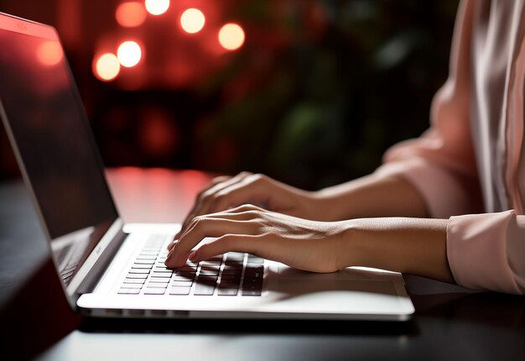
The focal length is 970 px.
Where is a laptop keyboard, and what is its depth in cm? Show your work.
Location: (192, 274)
Opposite edges: (128, 272), (261, 275)
Apparent span = √((261 − 128)² + (275 − 272)²) = 133 px
Actual span ≈ 9.8 cm
Depth = focal length × actual span / apparent span = 970 × 9.8 / 133 = 71.5 cm
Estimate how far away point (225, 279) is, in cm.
71.2
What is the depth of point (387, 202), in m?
0.963
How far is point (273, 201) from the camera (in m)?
0.885
